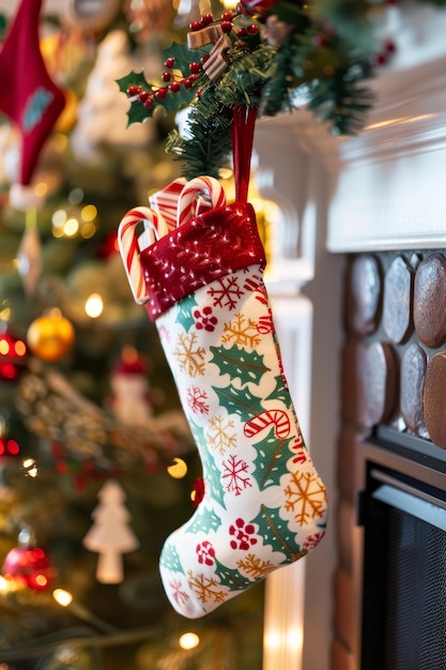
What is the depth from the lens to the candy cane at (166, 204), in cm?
112.8
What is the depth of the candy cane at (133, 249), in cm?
108.4
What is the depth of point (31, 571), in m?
1.74
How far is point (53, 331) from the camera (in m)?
1.96
